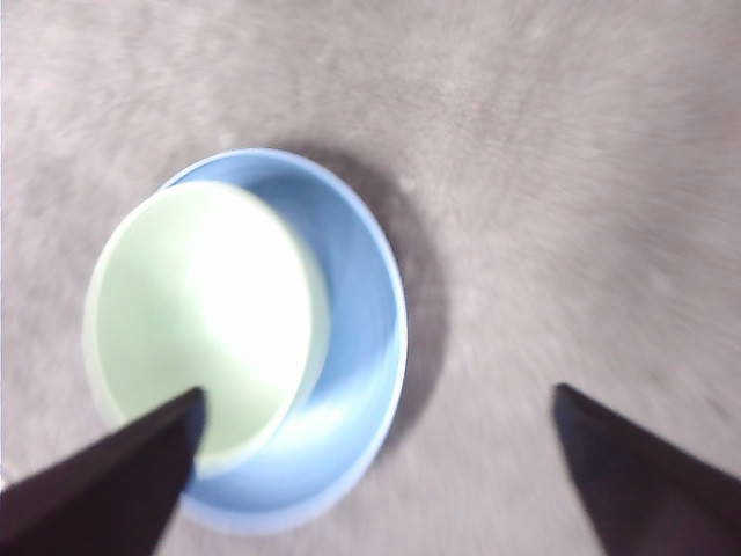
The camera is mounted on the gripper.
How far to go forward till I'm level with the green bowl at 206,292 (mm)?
Roughly 170 millimeters.
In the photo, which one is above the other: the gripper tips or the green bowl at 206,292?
The green bowl at 206,292.
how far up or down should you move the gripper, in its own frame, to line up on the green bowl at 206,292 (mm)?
Down by 44 millimeters.
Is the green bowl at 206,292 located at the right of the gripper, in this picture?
nope
